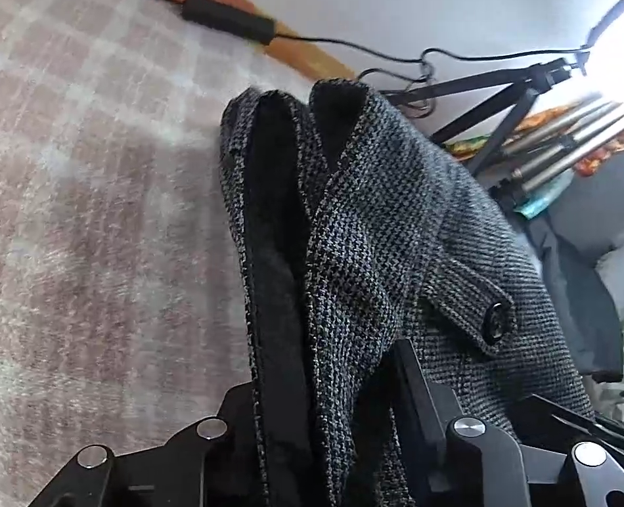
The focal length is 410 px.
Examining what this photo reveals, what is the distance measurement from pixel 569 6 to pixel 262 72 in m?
0.309

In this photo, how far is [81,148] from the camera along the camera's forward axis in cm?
14.0

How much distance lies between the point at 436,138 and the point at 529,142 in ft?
0.433

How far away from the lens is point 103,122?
15.2 cm

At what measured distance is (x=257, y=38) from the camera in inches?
10.26

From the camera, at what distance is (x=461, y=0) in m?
0.298

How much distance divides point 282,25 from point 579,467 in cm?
36.8

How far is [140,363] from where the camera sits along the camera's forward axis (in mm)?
123

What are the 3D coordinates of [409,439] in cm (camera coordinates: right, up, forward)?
(2.1, -4.2, 8.3)

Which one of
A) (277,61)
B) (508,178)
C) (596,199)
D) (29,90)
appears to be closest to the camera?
(29,90)

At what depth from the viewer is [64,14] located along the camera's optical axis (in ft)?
0.509

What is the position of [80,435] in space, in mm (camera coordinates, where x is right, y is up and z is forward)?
(-71, -54, 98)

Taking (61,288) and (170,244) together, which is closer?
(61,288)

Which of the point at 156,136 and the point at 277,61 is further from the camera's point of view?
the point at 277,61

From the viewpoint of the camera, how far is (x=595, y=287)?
56.4 centimetres

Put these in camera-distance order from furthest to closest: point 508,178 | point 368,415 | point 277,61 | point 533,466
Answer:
point 508,178 → point 277,61 → point 368,415 → point 533,466

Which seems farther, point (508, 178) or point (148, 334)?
point (508, 178)

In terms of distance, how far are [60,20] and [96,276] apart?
142 millimetres

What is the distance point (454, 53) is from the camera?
35.0 centimetres

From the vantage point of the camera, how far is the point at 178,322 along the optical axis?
5.51 inches

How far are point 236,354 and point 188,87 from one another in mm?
143

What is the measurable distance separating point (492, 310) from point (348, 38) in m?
0.304

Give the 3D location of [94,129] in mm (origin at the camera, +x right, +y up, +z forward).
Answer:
(-93, 52, 148)
